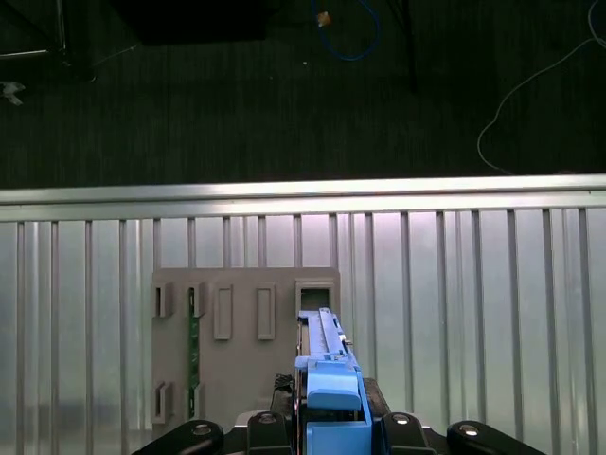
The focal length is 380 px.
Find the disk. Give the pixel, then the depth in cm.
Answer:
[322,344], 18.4 cm

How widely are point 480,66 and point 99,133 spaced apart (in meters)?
1.312

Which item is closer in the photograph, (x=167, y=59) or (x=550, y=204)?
(x=550, y=204)

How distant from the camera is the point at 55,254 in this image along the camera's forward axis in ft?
1.385

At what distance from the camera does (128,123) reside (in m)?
1.263

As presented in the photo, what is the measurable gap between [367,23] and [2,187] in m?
1.365

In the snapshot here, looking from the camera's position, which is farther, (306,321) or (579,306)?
(579,306)

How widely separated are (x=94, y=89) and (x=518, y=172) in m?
1.464

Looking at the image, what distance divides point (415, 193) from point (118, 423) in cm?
42.0

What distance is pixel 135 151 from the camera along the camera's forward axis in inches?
49.66

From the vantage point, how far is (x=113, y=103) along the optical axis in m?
1.265

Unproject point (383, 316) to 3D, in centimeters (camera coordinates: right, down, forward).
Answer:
(8.8, 9.3, 41.6)

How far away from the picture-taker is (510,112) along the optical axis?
125.3 cm

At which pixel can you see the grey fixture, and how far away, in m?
(241, 365), 0.404 m

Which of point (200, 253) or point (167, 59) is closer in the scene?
point (200, 253)

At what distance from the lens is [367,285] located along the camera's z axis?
417mm

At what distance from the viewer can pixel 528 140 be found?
1250 mm

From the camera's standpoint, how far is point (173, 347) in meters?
0.409

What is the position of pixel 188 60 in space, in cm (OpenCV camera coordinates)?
(-39.0, -58.5, 126.6)

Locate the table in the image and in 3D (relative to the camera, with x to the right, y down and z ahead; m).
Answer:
[473,313], at (0.190, 0.090, 0.415)
